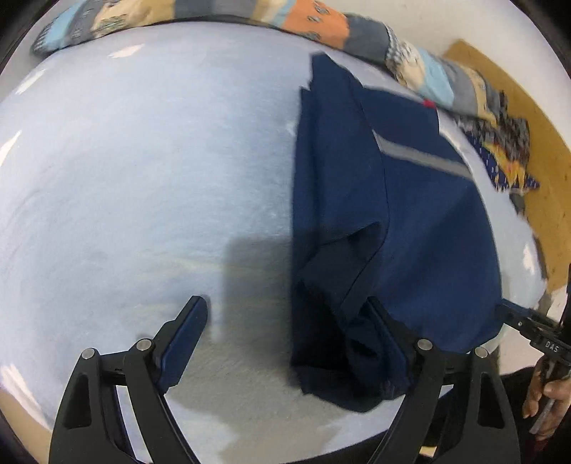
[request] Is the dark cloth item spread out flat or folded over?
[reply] folded over
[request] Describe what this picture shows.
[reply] A dark navy piece of clothing lies on a pale bed sheet, with black gripper fingers in front and a colorful patterned fabric along the far edge.
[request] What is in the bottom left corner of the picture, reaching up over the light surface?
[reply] a black gripper finger
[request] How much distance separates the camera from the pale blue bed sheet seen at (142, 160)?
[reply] 13.8 centimeters
